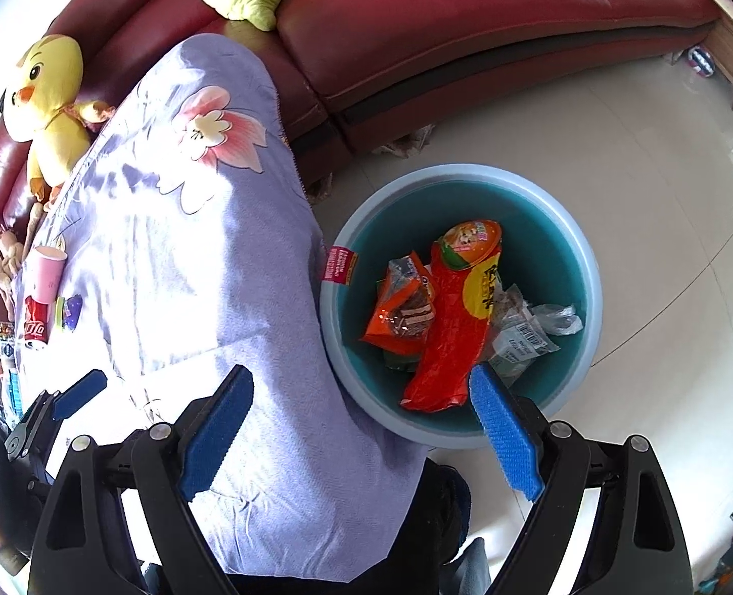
| the blue bin near x=587, y=263 range from camera | 203 millimetres |
| viewer distance to the lilac cloth near x=205, y=274 | 213 millimetres |
| the spot at x=558, y=101 distance to camera | 632 millimetres |
